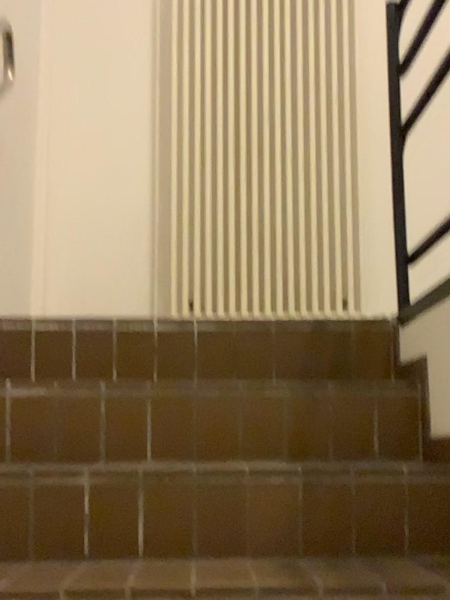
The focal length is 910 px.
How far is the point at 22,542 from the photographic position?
5.57ft

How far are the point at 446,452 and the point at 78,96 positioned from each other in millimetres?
2459

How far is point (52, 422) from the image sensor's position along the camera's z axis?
2050 mm

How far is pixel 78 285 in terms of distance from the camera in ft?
11.7

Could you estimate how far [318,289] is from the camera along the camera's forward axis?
3.47 m

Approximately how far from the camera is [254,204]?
11.6 feet

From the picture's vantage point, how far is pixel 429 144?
3.37 m

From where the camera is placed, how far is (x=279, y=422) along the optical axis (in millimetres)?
2058

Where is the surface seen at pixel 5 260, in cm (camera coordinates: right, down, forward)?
(-75, -14, 311)

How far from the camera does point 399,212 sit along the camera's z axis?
2.46 meters

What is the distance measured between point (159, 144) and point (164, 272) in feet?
1.72

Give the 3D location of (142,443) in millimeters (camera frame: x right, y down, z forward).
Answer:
(-184, 322, 2030)

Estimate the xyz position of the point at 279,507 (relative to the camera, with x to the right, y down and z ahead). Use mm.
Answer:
(107, 406, 1758)

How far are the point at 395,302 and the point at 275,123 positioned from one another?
4.59 feet

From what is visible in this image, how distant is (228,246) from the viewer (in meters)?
3.54
